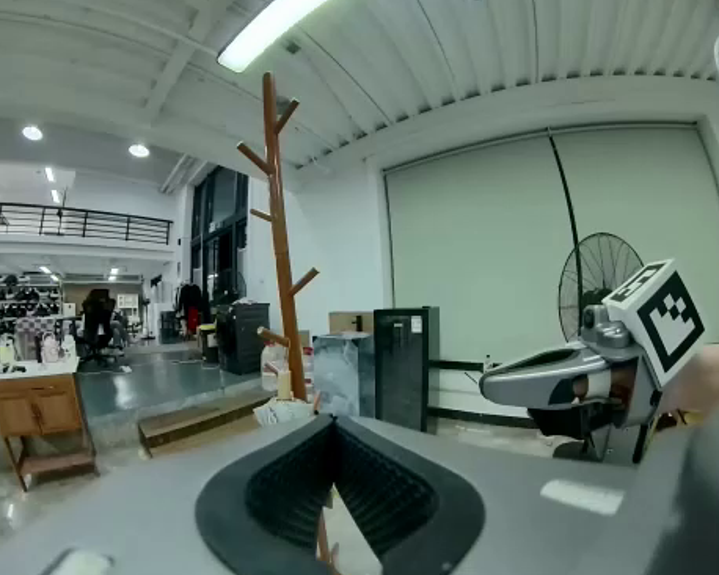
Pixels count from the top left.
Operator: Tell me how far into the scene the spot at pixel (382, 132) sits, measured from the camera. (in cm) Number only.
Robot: 224.1
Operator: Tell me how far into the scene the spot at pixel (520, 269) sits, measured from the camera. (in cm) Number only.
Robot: 188.0
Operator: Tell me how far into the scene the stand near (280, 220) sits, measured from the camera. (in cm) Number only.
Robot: 49.1
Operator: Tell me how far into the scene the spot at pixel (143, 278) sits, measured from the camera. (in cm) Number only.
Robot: 494.0
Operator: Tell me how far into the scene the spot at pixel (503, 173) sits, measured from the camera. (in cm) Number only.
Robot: 194.7
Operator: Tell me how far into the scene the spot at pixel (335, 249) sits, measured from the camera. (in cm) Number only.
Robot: 263.1
